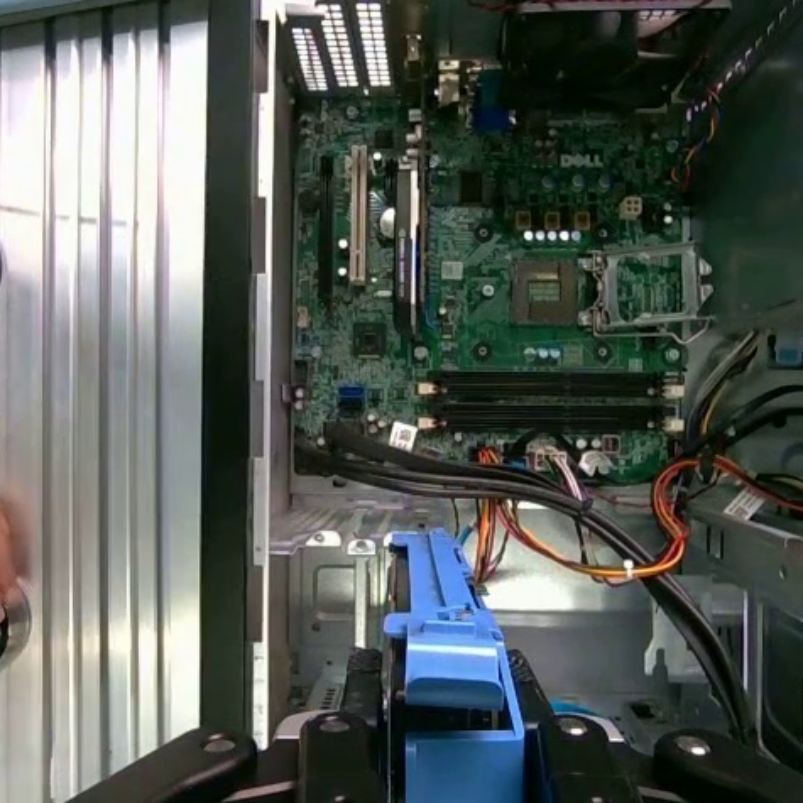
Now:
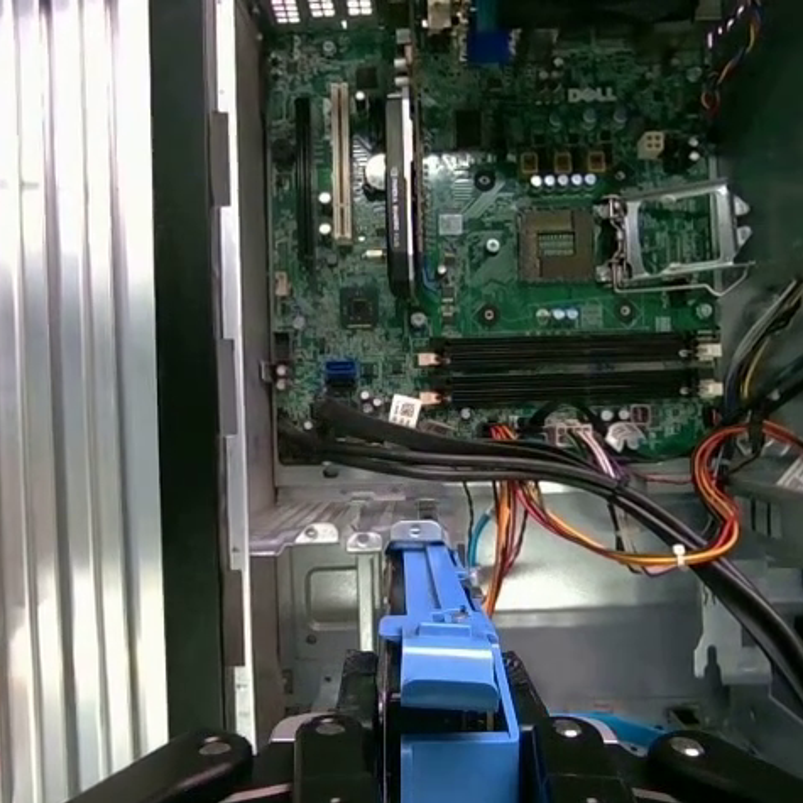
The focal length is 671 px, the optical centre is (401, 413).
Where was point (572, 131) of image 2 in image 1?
[562, 192]
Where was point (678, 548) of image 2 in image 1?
[628, 563]
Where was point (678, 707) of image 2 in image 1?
[636, 702]
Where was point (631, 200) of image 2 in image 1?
[611, 255]
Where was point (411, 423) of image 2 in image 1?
[408, 447]
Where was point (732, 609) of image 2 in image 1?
[673, 617]
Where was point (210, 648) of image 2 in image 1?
[234, 631]
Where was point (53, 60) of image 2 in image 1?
[111, 112]
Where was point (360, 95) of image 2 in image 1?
[378, 155]
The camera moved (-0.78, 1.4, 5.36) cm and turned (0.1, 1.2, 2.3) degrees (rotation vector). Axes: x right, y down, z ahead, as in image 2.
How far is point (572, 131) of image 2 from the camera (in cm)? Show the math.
Match in image 1: (562, 192)
Lens distortion: small
Corrected for the turn = (562, 192) rotated by (-0.1, -1.2, -2.3) degrees = (538, 188)
Shift in y = 188 - 131 = 57 px
Pixels from centre = 188 - 413 = -225 px
Depth = (focal length × move down - pixels from centre × move ahead) / shift = (671 × 1.4 - (-225) × 5.36) / 57 = (939.4 - (-1206)) / 57 = 2145.4 / 57 = 37.6 cm
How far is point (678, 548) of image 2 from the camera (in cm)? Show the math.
Match in image 1: (628, 563)
Lens distortion: small
Corrected for the turn = (628, 563) rotated by (-0.1, -1.2, -2.3) degrees = (618, 554)
Shift in x = 618 - 678 = -60 px
Pixels from centre = 618 - 401 = 217 px
Depth = (focal length × move right - pixels from centre × move ahead) / shift = (671 × (-0.78) - 217 × 5.36) / (-60) = (-523.38 - 1163.12) / (-60) = -1686.5 / (-60) = 28.1 cm
